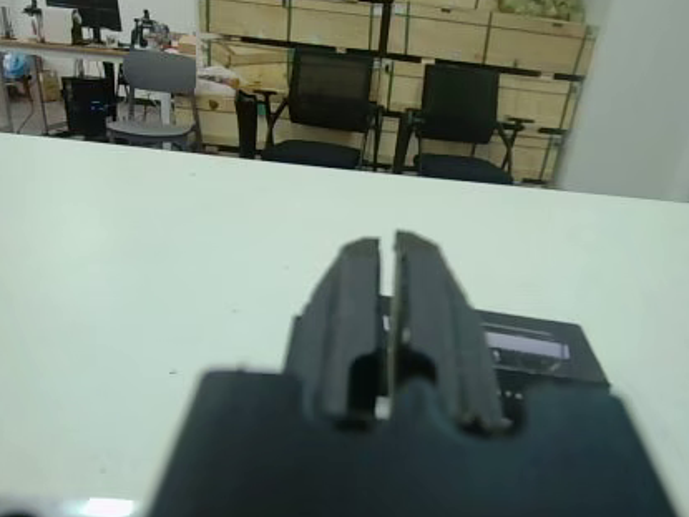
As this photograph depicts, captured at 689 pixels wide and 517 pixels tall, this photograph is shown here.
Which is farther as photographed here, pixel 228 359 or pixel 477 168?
pixel 477 168

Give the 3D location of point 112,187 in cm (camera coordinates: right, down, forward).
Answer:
(-22.5, -6.8, 50.1)

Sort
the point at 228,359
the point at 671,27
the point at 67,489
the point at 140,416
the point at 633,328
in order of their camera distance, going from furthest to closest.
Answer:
1. the point at 671,27
2. the point at 633,328
3. the point at 228,359
4. the point at 140,416
5. the point at 67,489

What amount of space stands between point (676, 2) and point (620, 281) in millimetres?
2508

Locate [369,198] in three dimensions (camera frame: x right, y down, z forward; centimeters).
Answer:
(2.8, -6.5, 54.0)

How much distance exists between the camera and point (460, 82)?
2585 millimetres

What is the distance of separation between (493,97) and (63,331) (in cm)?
268.8

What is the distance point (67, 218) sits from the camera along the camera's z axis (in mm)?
406

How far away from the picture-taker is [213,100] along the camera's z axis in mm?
2770

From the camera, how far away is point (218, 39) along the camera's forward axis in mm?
3075

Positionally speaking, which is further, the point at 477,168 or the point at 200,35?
the point at 200,35

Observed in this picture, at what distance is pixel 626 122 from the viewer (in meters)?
2.382

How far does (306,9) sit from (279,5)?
0.514 feet

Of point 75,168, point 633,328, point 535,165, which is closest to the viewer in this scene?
point 633,328

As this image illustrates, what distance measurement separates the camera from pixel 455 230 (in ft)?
1.521

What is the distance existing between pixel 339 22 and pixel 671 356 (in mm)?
3035

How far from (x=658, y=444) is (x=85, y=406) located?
24.4 cm

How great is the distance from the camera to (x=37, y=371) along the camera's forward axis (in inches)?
8.88

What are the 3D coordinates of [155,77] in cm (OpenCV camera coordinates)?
(-98.3, -94.2, 271.5)

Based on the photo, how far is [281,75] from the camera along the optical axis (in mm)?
3040

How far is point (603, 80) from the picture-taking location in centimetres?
240.1

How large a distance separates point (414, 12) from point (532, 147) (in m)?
1.012
